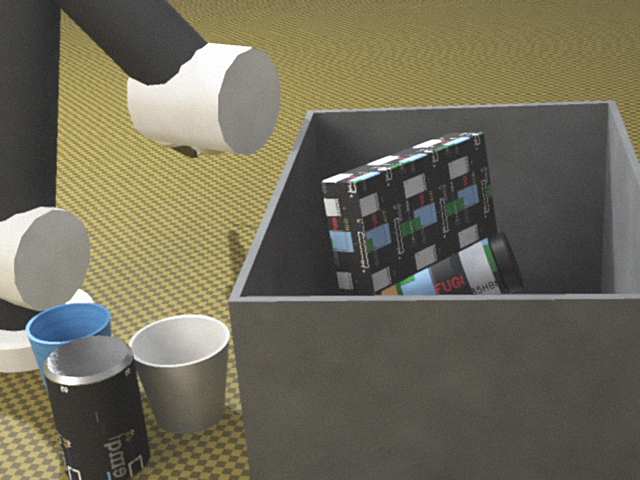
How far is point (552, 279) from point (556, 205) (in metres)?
0.084

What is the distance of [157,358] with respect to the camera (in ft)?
3.282

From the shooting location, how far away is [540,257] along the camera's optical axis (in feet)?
3.644

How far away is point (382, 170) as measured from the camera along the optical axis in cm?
84.7

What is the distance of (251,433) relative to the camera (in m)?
0.767

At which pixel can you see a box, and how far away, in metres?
(409, 211), 0.870 metres

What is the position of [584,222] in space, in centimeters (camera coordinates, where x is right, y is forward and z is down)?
(26.8, 108.8, -1.8)

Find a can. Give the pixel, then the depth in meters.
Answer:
(97, 409), 0.870 meters

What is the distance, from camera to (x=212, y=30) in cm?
233.9

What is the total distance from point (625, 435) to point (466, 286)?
0.249 meters

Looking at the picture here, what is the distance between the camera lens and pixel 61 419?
2.892ft

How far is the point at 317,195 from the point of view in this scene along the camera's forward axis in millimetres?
1091

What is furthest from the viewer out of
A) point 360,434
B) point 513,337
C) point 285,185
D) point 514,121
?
point 514,121

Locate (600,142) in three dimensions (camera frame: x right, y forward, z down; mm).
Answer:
(274, 1050, -95)

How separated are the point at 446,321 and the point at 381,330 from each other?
4.4 cm

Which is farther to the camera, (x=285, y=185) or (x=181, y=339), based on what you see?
(x=181, y=339)

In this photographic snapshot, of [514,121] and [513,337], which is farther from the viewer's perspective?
[514,121]

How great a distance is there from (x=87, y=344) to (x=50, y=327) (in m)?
0.098

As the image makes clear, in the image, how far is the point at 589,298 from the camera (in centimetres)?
68.9
